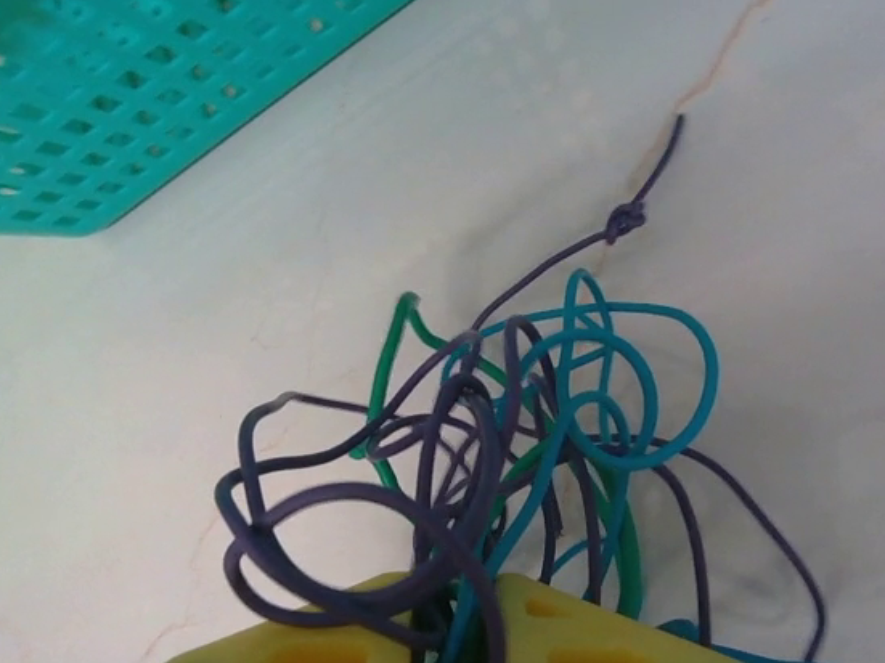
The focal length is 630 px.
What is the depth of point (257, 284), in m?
0.19
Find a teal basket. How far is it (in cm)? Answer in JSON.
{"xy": [82, 100], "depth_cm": 15.4}
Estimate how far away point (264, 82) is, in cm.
18.2
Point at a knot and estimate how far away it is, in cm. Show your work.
Location: (628, 219)
Endpoints: (604, 231), (642, 207)
Size in pixels = sqrt((642 - 604)^2 + (231 - 207)^2) = 45 px
True size: about 1.0 cm
Distance from the camera = focal length * true size / size in pixels = 630 * 1.0 / 45 = 14.0 cm
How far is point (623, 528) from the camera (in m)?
0.13
